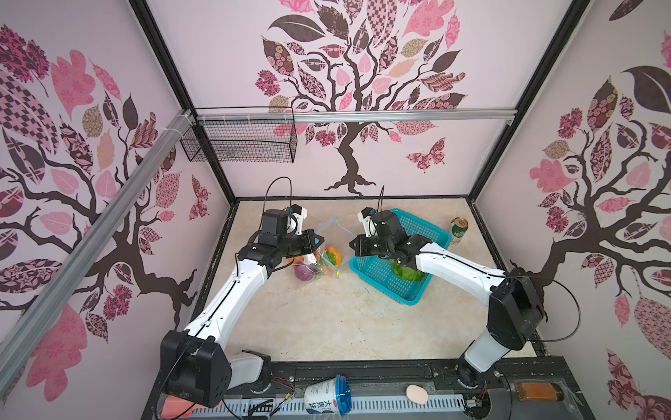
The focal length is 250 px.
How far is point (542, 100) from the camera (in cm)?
86.1
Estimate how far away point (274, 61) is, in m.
0.815
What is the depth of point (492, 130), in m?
1.040
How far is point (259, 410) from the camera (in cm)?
73.9
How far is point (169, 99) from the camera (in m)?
0.844
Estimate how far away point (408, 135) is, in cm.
104.0
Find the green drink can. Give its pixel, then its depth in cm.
(458, 226), 98.6 cm
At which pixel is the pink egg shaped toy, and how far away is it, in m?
(417, 394), 0.721 m
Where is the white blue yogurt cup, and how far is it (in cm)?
(333, 396), 65.6 cm
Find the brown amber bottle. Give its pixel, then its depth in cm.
(552, 391), 69.9 cm
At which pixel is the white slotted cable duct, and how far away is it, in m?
(239, 406), 0.720 m
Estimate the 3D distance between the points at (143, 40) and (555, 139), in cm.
126.4
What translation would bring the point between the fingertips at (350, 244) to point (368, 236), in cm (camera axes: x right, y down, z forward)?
5.1, -3.2, -8.4
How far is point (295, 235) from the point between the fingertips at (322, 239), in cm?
12.7
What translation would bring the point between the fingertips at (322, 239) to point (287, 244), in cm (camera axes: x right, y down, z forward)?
-8.0, 0.4, -13.5
